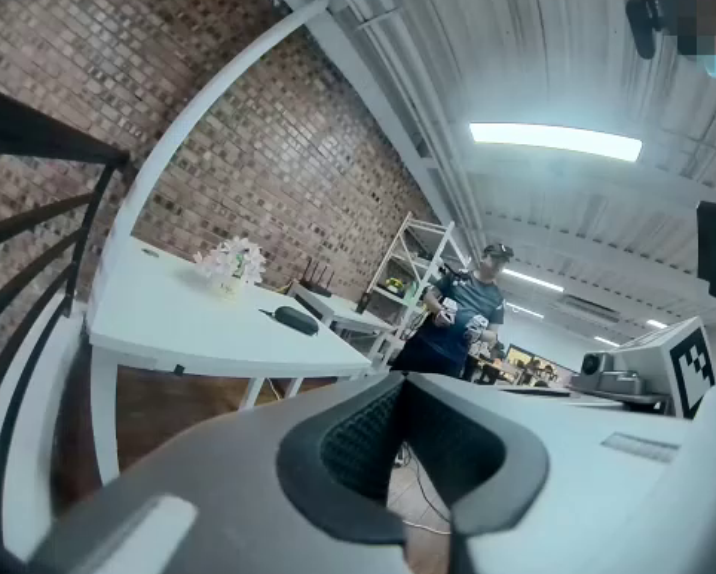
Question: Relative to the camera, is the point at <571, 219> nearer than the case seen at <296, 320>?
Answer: No

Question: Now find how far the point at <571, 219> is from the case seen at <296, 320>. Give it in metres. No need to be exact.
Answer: 3.4

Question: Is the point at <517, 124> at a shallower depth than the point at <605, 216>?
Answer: Yes

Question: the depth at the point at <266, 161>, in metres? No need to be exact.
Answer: 1.4

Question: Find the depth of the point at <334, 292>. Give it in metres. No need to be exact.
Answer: 2.2

